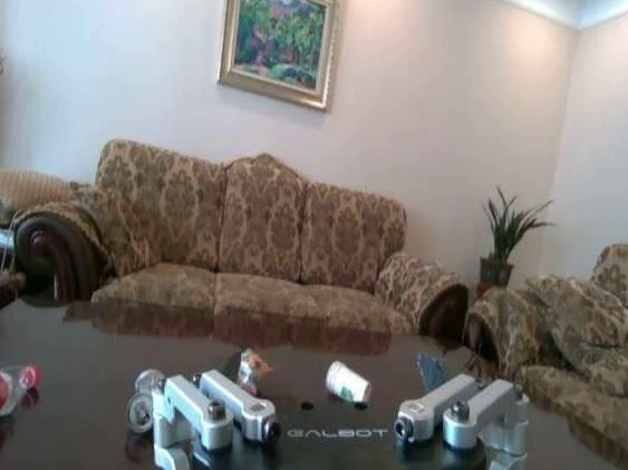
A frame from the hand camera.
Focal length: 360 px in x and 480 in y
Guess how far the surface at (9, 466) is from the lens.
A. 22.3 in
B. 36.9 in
A. 22.3 in
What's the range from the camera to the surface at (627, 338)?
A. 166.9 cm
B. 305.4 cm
A. 166.9 cm
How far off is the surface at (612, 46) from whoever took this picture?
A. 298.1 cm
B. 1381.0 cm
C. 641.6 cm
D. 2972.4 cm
A. 298.1 cm
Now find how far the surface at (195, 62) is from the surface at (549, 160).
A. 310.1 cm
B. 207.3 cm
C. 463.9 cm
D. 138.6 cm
A. 310.1 cm
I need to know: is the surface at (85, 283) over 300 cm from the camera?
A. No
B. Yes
A. No
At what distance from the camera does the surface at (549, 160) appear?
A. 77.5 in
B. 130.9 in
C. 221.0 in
B. 130.9 in
